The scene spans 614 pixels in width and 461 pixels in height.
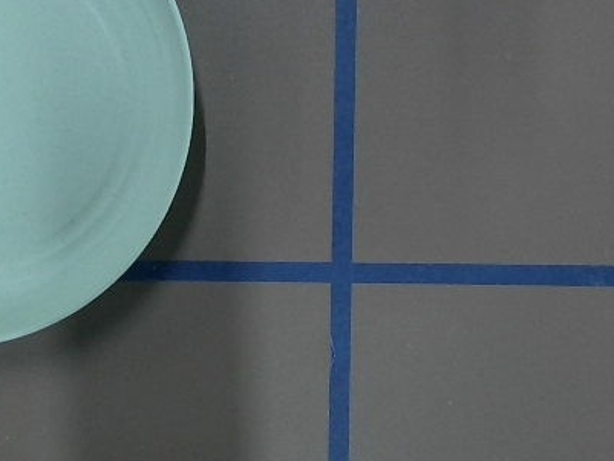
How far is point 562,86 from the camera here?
1.115ft

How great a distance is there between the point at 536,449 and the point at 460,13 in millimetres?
217

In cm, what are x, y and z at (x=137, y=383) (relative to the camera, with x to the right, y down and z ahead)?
(-8.5, 7.7, 35.4)

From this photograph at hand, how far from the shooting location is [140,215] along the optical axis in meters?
0.332

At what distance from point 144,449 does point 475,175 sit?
21.3cm

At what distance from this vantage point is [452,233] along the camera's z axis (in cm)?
34.5

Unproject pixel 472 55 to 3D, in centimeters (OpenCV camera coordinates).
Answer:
(8.0, -8.4, 34.0)

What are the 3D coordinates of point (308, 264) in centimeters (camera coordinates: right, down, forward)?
(0.1, 1.7, 34.8)

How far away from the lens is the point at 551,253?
1.130 feet

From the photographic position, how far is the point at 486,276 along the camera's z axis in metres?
0.346

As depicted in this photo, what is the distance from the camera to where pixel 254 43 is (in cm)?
34.3

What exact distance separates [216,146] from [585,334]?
0.664 feet

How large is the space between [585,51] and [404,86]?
8.8cm

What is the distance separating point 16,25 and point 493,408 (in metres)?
0.300

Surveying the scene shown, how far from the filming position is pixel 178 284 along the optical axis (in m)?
0.351

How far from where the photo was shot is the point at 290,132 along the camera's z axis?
0.345 meters

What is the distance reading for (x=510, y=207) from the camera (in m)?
0.344

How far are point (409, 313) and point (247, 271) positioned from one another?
8.2 cm
